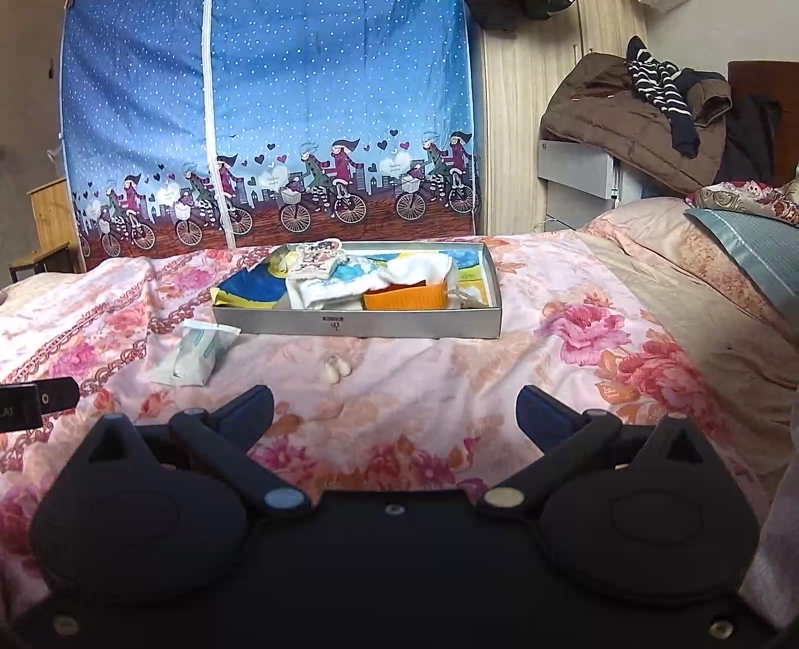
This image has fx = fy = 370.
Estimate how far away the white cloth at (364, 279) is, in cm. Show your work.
True size: about 19.8 cm
Edges: (288, 295), (454, 262)
Apparent size = sqrt((454 - 288)^2 + (295 - 262)^2) = 169 px
Distance = focal length * true size / apparent size = 370 * 19.8 / 169 = 43.3 cm
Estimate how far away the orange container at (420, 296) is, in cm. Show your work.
True size: about 9.4 cm
Edges: (363, 297), (446, 295)
Apparent size = sqrt((446 - 363)^2 + (297 - 295)^2) = 83 px
Distance = focal length * true size / apparent size = 370 * 9.4 / 83 = 41.9 cm
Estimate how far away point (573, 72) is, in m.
0.921
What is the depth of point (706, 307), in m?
0.409
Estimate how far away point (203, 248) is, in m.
1.128
